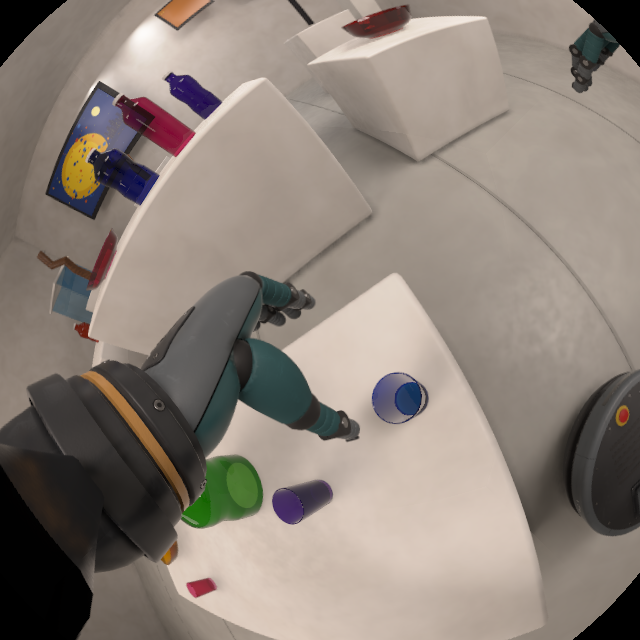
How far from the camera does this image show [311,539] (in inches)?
14.25

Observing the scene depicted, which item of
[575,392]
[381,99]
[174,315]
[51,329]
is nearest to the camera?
[575,392]

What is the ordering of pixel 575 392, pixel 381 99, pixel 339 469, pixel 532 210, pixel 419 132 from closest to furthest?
pixel 339 469, pixel 575 392, pixel 532 210, pixel 381 99, pixel 419 132

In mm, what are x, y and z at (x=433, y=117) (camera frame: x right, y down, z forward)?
(539, -961, 797)

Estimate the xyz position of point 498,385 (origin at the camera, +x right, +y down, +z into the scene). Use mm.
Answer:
(549, 201, 599)

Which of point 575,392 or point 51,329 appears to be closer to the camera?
point 575,392

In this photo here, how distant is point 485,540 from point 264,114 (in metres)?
1.152

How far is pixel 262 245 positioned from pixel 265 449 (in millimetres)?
821

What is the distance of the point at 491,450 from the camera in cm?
26.8

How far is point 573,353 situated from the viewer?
1.533ft

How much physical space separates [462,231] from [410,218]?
9.51 inches

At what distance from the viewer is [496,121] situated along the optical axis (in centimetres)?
79.5

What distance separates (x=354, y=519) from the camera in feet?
1.116

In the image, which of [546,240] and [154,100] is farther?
[154,100]

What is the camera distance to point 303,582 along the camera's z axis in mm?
323

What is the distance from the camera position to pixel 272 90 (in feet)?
1.687

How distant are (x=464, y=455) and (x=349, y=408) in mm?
219

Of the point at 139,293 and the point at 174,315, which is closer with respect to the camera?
the point at 139,293

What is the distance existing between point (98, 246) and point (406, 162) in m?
5.940

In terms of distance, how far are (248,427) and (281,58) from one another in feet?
15.936

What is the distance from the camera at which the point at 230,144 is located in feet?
2.049

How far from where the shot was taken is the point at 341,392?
0.443m

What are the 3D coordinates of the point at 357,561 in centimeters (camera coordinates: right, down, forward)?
(7.1, 45.4, 29.9)
